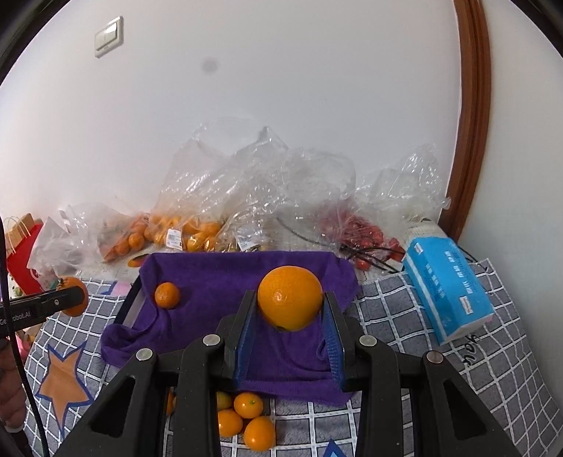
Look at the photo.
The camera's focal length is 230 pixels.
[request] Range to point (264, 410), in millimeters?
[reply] 189
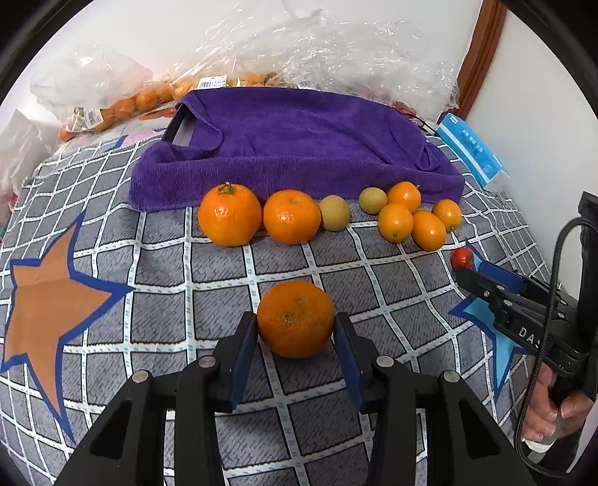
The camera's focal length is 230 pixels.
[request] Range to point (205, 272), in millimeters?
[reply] 142
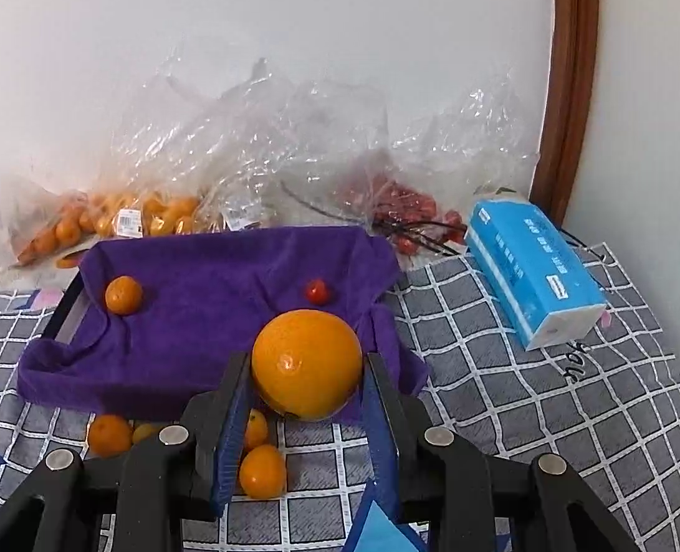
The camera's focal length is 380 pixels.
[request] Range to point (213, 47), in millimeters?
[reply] 418
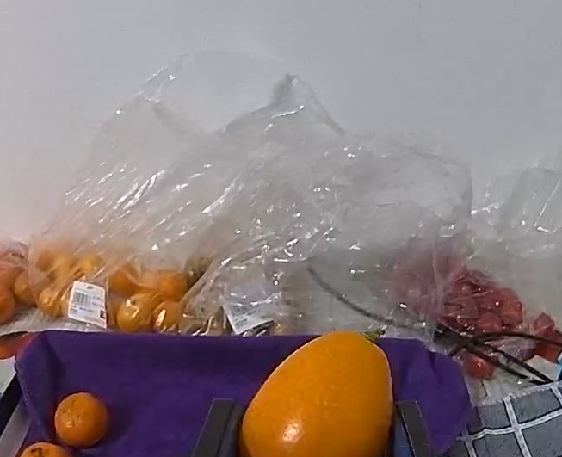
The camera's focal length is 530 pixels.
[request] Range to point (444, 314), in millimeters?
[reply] 424
